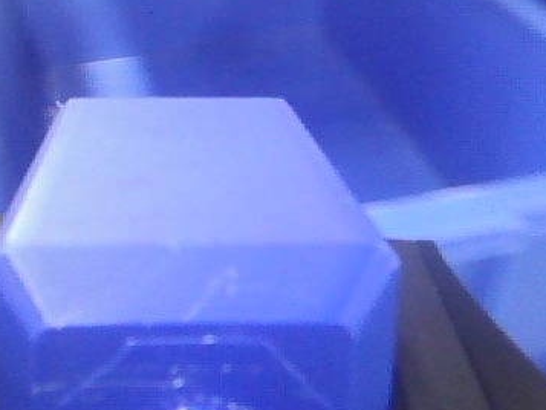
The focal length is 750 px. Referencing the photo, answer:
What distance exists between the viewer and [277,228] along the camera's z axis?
0.278 feet

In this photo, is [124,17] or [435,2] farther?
[124,17]

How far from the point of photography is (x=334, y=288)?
3.04 inches

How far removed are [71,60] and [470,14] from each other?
0.369m

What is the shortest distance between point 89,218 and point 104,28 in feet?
2.152

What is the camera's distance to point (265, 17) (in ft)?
2.376

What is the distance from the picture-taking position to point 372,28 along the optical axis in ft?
2.026

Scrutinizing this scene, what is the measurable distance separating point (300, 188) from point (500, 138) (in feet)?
1.385

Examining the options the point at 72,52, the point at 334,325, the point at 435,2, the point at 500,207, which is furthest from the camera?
the point at 72,52

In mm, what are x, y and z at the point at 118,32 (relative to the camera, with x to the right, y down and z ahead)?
(-148, -166, 709)

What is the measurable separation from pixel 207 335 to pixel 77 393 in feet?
0.045

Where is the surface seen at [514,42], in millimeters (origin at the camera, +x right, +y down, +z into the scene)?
(148, -102, 486)

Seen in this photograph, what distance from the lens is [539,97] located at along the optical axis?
0.468 m

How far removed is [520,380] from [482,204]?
27.2 cm

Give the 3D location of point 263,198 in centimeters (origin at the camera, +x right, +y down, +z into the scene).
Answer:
(-0.1, -0.1, 9.0)

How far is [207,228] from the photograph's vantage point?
83 millimetres

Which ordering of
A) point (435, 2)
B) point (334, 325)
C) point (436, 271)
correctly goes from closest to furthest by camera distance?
1. point (334, 325)
2. point (436, 271)
3. point (435, 2)

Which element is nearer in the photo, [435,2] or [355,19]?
[435,2]

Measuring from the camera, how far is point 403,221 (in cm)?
33.6

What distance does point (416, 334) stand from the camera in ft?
0.308

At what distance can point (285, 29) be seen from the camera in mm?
729

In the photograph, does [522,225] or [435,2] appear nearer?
[522,225]
